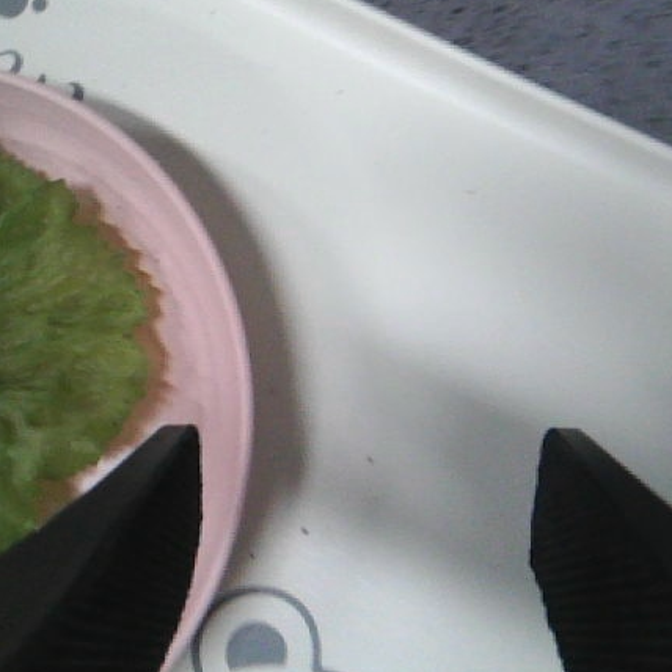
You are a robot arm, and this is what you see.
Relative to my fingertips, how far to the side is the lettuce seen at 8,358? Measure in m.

0.100 left

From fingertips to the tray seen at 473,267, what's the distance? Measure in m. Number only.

0.116

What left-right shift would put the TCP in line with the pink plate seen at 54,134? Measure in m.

0.091 left

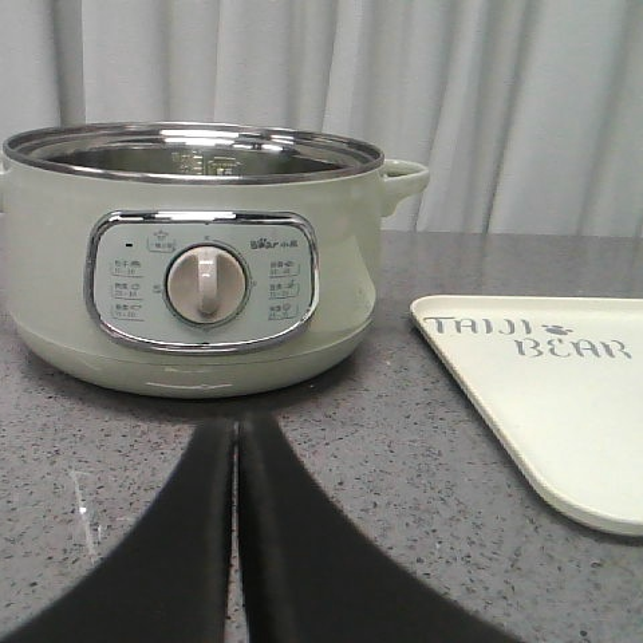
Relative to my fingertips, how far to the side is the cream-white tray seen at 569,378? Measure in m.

0.218 right

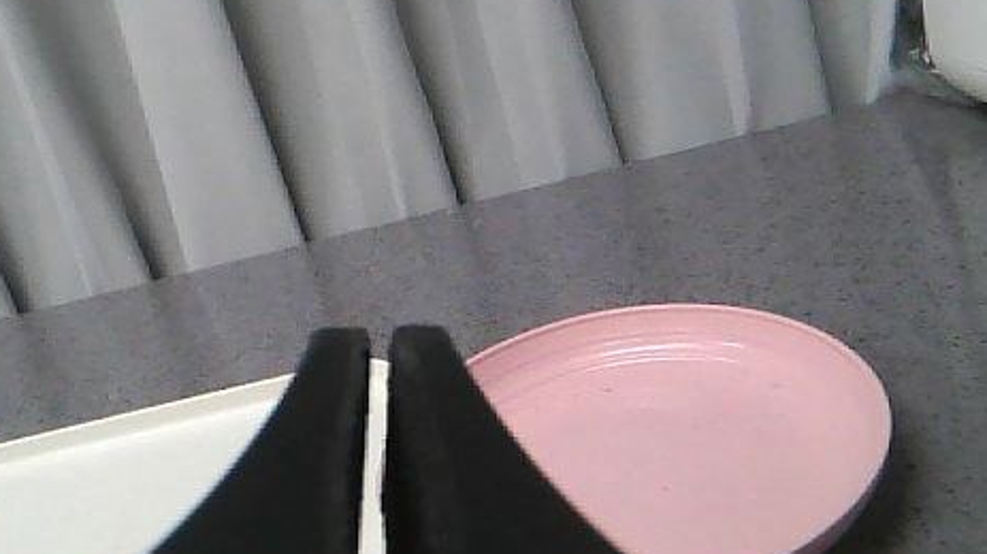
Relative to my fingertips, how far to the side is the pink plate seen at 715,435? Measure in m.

0.139 right

